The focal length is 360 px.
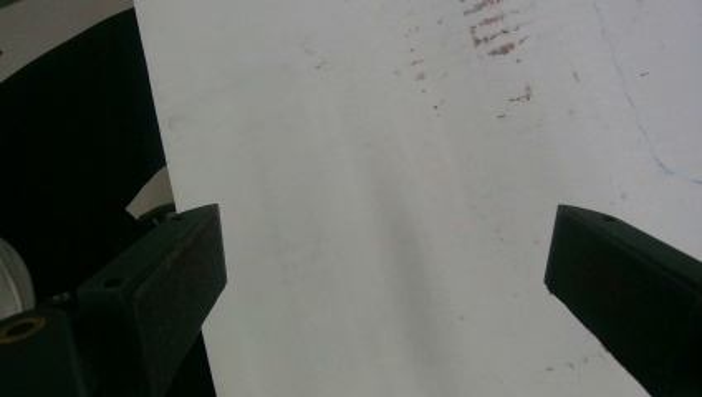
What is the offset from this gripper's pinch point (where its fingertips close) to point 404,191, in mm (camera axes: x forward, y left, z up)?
(118, -26, 14)

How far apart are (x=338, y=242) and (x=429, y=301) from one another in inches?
2.68

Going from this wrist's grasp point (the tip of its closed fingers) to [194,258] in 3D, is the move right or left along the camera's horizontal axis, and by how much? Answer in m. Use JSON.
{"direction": "left", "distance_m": 0.044}

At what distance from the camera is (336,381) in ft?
0.74

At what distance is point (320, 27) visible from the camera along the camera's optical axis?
247 mm

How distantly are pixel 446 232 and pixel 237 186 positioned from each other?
14.1cm

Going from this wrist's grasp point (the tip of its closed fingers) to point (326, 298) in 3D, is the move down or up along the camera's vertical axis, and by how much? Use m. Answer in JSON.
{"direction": "down", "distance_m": 0.056}

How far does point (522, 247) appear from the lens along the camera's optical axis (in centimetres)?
21.9

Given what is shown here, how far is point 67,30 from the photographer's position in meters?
1.05

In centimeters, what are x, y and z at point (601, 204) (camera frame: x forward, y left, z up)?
(21.6, -15.3, -0.3)

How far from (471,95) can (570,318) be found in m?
0.15

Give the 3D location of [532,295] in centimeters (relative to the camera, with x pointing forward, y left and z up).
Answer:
(21.6, -11.0, -5.8)

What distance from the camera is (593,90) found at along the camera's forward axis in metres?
0.22

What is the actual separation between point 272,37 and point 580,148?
0.705 ft

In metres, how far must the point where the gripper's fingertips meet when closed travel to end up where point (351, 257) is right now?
0.12

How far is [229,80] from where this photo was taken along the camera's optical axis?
252mm

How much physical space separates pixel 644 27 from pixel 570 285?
22.6 cm

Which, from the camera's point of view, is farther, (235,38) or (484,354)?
(235,38)

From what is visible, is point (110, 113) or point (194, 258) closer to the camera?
point (194, 258)

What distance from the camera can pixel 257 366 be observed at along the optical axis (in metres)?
0.23

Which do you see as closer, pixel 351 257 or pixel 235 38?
pixel 351 257

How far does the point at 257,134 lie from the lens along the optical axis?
0.25 m

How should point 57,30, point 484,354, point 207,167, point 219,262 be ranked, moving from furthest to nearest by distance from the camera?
point 57,30
point 207,167
point 484,354
point 219,262

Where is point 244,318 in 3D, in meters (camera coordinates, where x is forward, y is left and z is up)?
(0.236, 0.070, -0.079)

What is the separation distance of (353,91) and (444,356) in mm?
178

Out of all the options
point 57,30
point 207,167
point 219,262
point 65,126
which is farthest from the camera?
point 57,30

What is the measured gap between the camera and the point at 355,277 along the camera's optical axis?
23.0cm
